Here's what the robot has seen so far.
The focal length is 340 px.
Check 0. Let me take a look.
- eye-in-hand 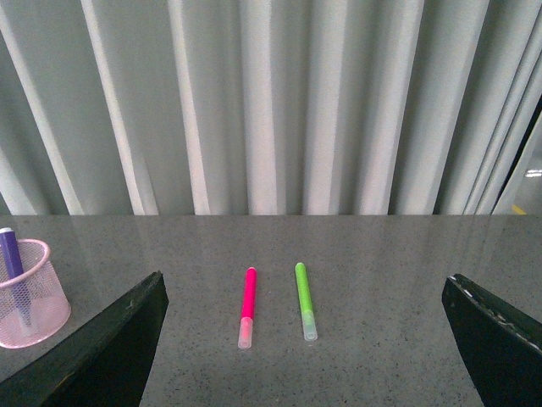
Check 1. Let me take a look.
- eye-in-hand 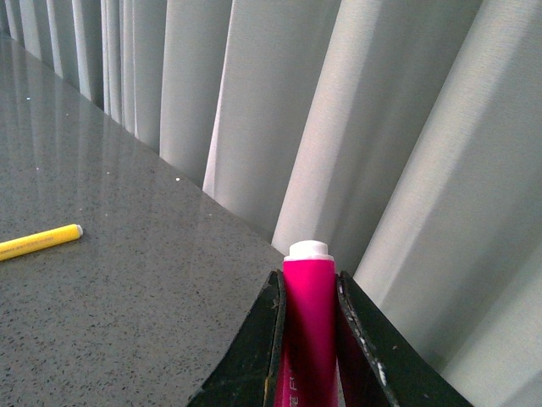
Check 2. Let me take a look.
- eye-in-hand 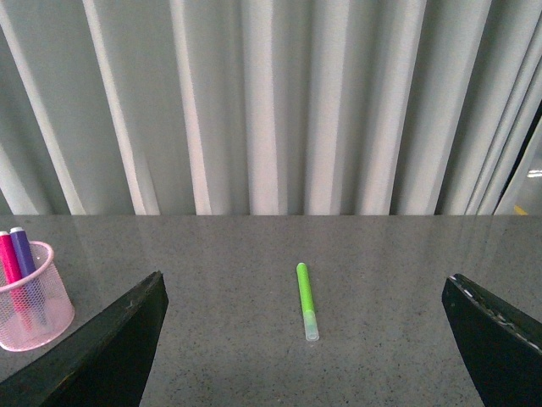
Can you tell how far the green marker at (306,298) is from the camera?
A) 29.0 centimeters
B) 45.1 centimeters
B)
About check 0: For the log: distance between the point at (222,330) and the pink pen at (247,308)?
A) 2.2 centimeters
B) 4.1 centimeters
B)
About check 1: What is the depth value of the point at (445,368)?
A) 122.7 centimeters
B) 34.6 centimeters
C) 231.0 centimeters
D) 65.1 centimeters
B)
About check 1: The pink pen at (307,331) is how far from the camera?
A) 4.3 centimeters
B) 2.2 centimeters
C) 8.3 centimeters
C)
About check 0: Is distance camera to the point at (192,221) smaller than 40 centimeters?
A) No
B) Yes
A)
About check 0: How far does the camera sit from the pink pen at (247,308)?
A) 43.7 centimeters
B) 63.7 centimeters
A)
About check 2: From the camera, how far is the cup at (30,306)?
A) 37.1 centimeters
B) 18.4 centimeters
A)
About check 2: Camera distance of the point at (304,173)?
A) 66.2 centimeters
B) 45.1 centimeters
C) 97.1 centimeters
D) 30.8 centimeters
A)
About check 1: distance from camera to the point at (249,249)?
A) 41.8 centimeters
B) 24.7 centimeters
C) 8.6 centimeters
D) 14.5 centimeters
A)
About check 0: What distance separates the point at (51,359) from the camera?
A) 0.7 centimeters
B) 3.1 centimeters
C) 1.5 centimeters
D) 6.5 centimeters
D)
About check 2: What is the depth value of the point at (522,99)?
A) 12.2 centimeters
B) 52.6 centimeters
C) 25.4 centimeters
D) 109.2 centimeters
B)
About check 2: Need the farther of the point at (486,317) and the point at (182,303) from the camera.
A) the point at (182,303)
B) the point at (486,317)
A)
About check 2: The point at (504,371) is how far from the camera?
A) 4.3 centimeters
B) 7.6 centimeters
B)
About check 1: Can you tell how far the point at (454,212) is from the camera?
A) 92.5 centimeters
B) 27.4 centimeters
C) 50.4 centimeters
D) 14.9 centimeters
B)
